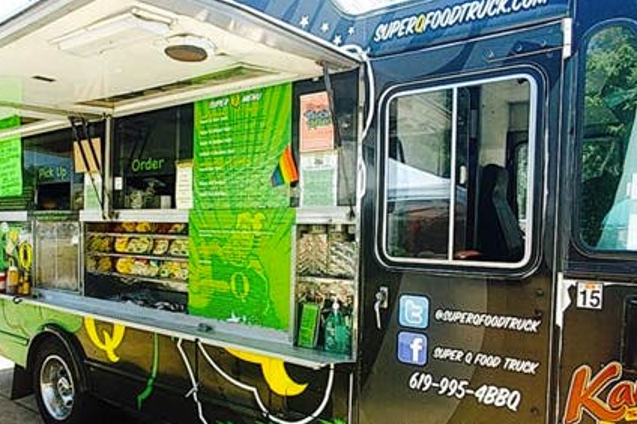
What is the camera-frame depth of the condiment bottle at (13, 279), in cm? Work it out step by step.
Opposite edges: (13, 265), (11, 294)
Real size across the line of sight: about 25.1 cm
Size in pixels = sqrt((13 - 11)^2 + (294 - 265)^2) = 29 px
Focal length: about 600 px
Distance from the camera = focal length * real size / size in pixels = 600 * 25.1 / 29 = 519.3 cm
